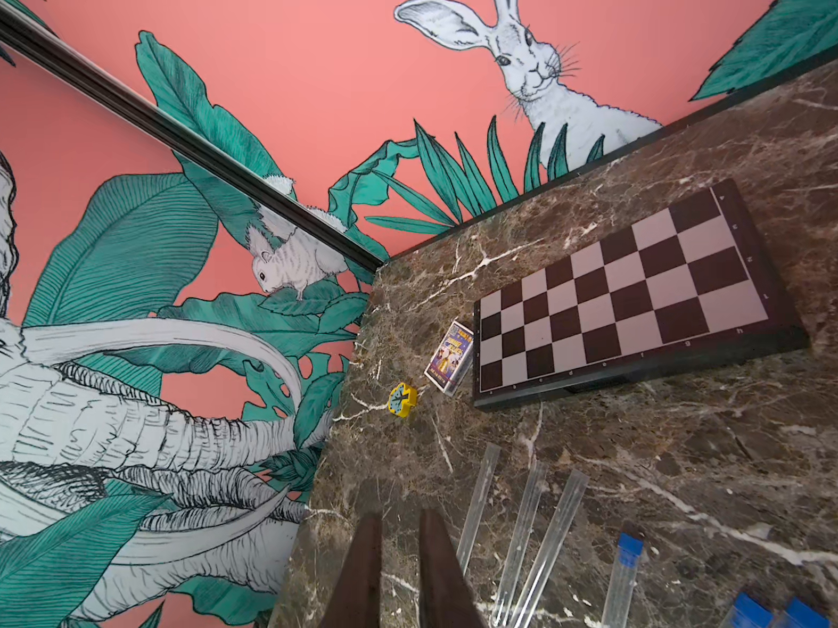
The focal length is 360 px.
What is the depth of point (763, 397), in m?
0.260
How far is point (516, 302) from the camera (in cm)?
44.2
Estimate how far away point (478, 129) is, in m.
0.514
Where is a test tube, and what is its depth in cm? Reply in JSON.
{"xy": [631, 546], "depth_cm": 27.6}
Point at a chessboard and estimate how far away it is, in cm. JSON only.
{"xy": [670, 298], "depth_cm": 30.8}
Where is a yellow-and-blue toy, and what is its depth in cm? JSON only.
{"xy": [403, 396], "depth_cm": 57.1}
